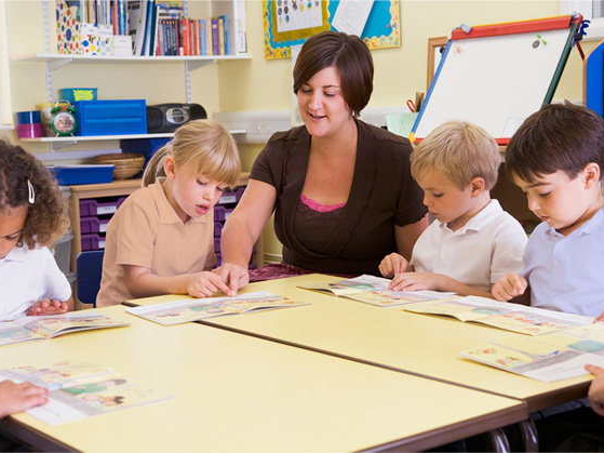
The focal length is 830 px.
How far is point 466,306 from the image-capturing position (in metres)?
1.79

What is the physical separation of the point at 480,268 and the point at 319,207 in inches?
22.4

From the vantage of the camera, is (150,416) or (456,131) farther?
(456,131)

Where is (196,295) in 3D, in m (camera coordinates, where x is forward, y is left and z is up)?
(2.00, 0.25, -0.17)

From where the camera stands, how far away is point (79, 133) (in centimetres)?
424

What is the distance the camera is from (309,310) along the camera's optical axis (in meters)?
1.81

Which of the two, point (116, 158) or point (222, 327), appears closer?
point (222, 327)

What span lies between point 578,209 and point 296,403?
3.10 ft

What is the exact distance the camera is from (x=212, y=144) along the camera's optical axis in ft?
7.45

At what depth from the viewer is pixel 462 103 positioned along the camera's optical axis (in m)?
3.17

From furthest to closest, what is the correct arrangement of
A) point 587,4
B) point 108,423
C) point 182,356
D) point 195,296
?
1. point 587,4
2. point 195,296
3. point 182,356
4. point 108,423

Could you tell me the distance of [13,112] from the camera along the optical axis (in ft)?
13.8

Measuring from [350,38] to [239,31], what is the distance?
2347 mm

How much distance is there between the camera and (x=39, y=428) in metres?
1.08

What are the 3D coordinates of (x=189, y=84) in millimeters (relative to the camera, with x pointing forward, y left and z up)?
(4903, 663, 835)

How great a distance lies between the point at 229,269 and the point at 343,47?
788 mm

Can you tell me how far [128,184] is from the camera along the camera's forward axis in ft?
13.7

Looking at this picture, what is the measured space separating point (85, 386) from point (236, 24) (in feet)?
12.3

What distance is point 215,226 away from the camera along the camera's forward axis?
445 centimetres

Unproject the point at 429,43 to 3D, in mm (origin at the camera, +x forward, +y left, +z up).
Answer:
(3662, -555, 795)

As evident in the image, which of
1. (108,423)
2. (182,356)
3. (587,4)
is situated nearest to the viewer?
(108,423)

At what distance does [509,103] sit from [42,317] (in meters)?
1.93

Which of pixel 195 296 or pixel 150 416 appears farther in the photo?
pixel 195 296
